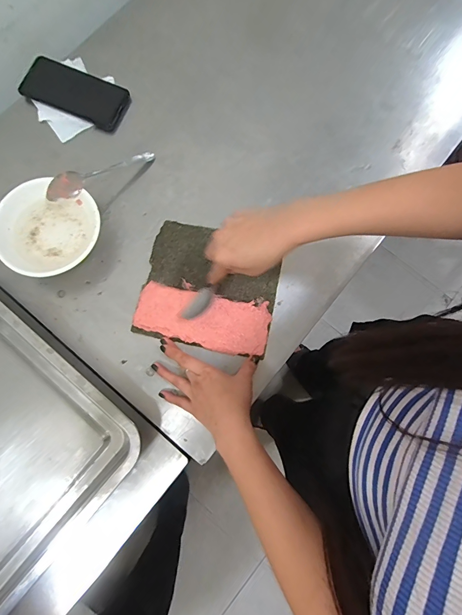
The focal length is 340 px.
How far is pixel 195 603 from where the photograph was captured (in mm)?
1020

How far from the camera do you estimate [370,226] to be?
0.325 meters

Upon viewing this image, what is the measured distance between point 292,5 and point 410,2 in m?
0.217

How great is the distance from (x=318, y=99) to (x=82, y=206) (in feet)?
1.401

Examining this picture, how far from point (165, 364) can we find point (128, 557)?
0.951 m

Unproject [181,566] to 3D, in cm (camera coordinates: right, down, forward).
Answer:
(-15.0, 78.7, 103.1)

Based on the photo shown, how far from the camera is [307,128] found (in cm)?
56.5

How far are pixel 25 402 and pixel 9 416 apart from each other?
30mm

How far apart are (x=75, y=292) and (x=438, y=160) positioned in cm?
61.1

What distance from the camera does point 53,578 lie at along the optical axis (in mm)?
435

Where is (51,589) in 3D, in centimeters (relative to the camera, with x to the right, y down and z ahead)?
(-23.1, 36.4, 43.9)

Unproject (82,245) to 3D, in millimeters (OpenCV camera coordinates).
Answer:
(-219, -91, 501)

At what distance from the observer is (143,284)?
505 mm

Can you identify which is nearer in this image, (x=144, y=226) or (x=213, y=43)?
(x=144, y=226)

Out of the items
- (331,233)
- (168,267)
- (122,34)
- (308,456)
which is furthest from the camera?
(122,34)

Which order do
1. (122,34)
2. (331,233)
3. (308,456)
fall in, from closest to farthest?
(331,233) → (308,456) → (122,34)

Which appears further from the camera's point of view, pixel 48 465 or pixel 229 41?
pixel 229 41

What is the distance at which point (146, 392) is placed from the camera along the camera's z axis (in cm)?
47.4

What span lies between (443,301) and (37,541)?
4.773ft

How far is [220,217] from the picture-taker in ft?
1.761

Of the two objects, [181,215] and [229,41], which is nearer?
[181,215]

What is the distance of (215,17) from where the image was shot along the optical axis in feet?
1.975

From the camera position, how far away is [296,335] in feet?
1.643
